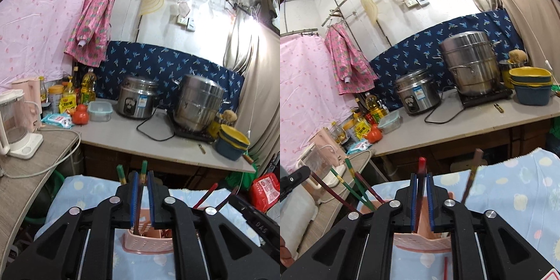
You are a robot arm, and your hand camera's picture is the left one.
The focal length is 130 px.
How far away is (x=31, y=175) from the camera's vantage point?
0.29 meters

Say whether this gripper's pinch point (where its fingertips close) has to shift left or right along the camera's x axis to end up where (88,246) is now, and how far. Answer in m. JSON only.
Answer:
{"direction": "left", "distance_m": 0.026}

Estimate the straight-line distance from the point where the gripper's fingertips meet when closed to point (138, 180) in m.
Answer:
0.02

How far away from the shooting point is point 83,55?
77.6 cm

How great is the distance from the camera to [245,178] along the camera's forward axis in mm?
720

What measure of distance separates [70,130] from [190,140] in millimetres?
662

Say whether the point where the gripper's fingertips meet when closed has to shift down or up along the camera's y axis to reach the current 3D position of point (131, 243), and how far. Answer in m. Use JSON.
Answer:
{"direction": "down", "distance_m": 0.172}

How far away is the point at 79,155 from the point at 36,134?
1.154 ft

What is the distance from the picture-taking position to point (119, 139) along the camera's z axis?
617 millimetres

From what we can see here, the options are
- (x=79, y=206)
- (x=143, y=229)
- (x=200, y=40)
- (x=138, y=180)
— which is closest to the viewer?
(x=138, y=180)

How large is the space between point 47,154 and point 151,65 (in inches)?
35.04

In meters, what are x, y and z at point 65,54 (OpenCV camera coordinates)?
(-0.495, -0.566, 0.639)

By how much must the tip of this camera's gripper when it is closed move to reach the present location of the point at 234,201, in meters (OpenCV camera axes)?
(0.153, 0.068, 0.030)

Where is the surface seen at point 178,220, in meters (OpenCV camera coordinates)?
(0.020, 0.044, 0.060)

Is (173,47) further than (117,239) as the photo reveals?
Yes

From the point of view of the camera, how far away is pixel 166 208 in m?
0.07

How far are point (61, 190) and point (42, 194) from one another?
0.22 metres

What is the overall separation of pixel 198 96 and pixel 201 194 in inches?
19.26

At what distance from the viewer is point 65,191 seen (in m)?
0.35

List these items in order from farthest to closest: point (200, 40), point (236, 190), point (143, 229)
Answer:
point (200, 40) > point (143, 229) > point (236, 190)

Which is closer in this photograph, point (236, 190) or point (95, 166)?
point (236, 190)

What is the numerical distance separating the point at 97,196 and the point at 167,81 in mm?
926

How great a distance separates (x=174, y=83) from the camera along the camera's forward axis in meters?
0.96

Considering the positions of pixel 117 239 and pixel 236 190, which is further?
pixel 117 239

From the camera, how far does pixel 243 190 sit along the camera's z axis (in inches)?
29.38

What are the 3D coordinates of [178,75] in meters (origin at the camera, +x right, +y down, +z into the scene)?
(0.293, -0.499, 0.910)

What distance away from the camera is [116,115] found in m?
0.84
